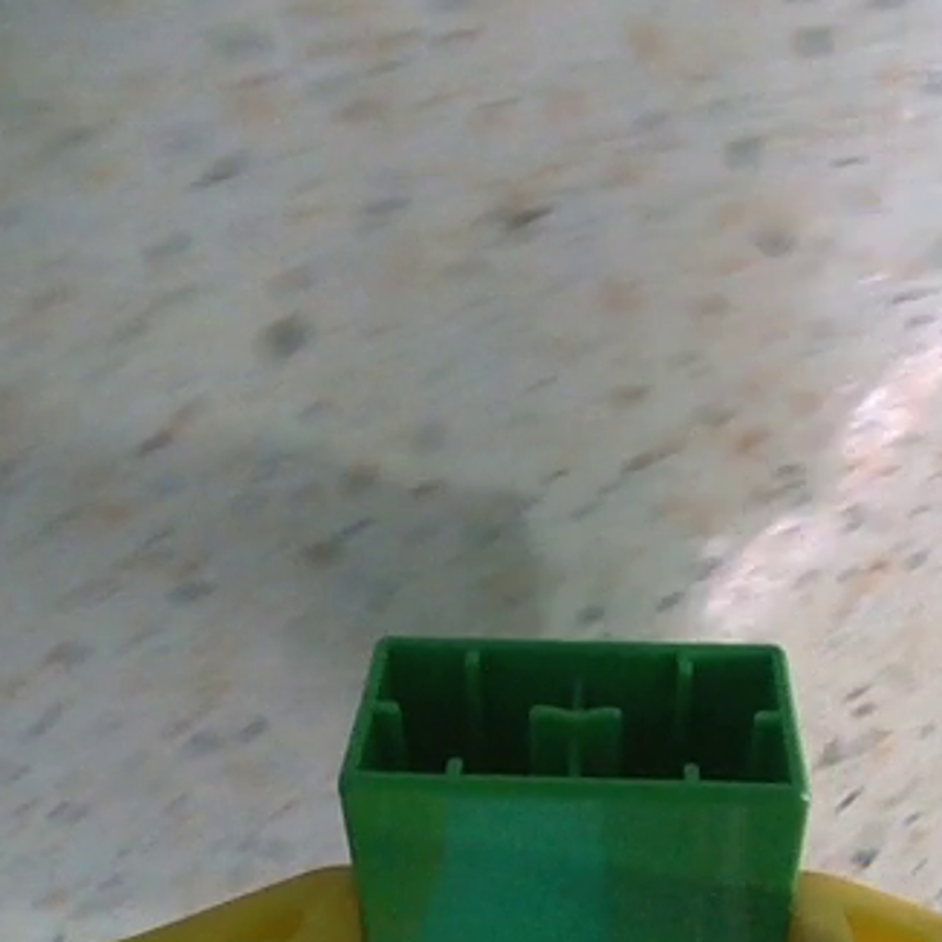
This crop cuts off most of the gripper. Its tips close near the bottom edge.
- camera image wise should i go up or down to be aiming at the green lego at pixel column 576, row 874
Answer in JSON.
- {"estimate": "up"}
